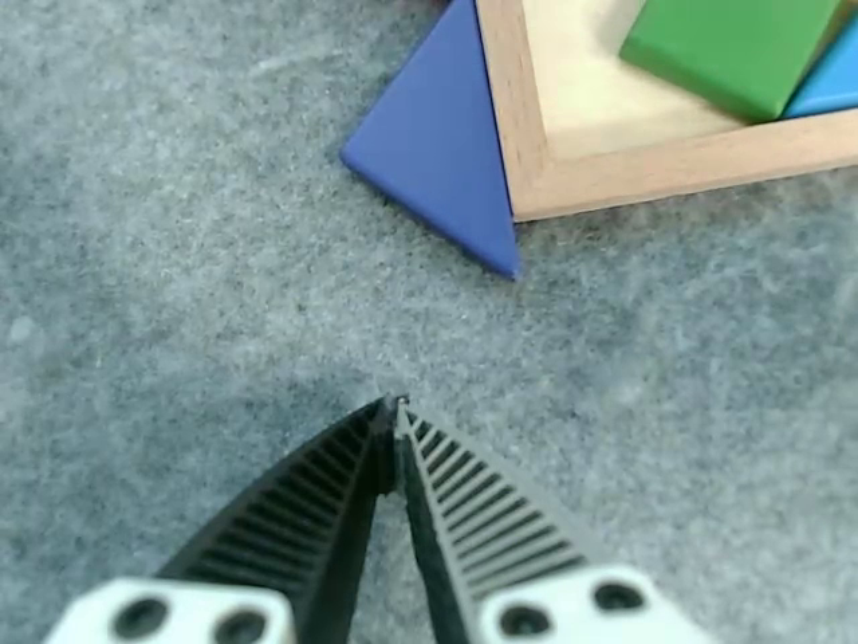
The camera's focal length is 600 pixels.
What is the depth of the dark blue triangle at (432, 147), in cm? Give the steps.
True size ≈ 3.3 cm
Edges: (344, 163), (498, 136)
Size in the image = √((498 - 344)² + (163 - 136)²) = 156 px
Depth = focal length · true size / size in the image = 600 · 3.3 / 156 = 12.7 cm
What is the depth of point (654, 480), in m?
0.126
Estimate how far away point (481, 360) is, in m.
0.132
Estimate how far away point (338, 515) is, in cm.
9.5
